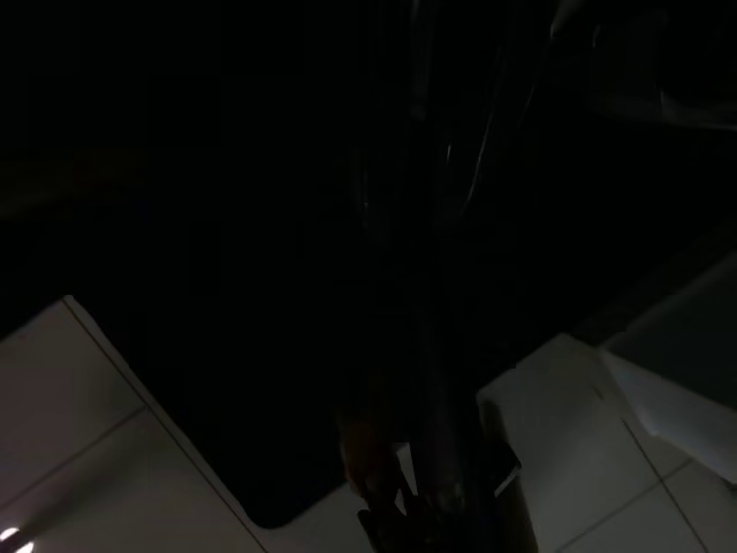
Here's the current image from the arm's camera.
Prompt: Say whether the point at (192, 451) is located less than 130 cm from the camera that shot this.
Response: Yes

Prompt: Say whether the point at (83, 447) is located less than 40 cm from the camera that shot this.
Response: No

Prompt: Say whether the point at (59, 309) is located less than 50 cm from the camera that shot this.
Response: No

Prompt: Say whether the point at (111, 349) is located less than 100 cm from the camera that shot this.
Response: Yes

Prompt: Say whether the point at (606, 403) is located less than 100 cm from the camera that shot this.
Response: Yes

